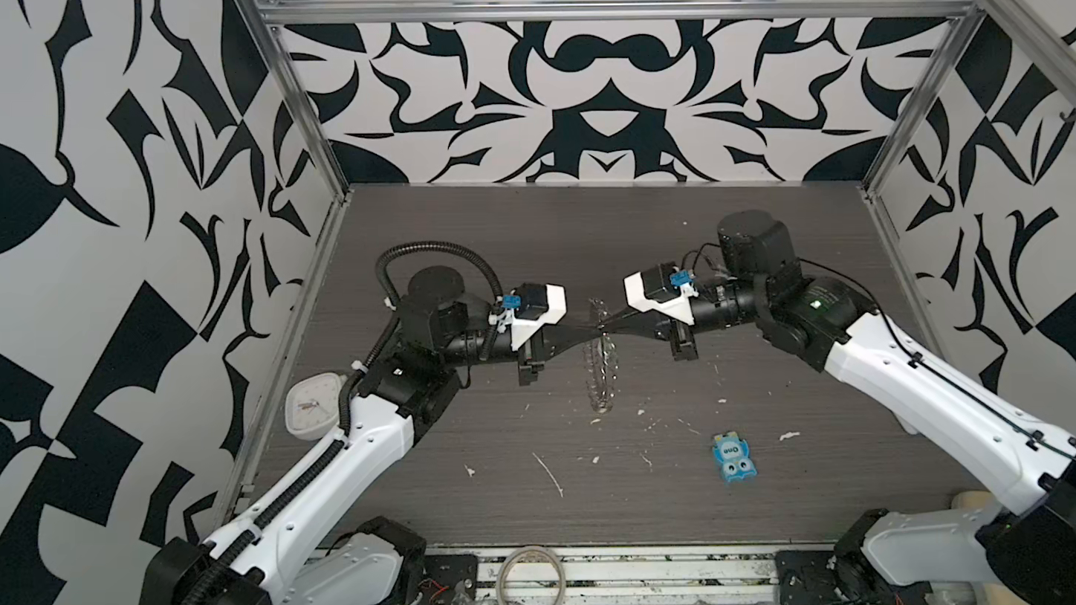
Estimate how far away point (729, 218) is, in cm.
59.2
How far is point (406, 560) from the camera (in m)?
0.643
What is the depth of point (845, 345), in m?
0.510
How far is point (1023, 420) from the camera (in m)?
0.447
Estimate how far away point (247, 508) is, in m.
0.444
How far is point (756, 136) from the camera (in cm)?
119.3
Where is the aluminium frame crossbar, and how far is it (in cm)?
(267, 7), 92.8 cm
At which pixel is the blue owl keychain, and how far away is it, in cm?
(733, 454), 85.0 cm
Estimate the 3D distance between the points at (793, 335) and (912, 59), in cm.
78.3
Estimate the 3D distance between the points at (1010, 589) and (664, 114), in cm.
89.6
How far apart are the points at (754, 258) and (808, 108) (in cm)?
68.8
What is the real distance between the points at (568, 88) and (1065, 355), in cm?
88.6
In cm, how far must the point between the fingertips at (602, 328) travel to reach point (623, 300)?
10.5
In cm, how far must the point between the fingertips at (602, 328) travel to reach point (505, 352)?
11.5
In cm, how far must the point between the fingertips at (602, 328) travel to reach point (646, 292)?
12.5
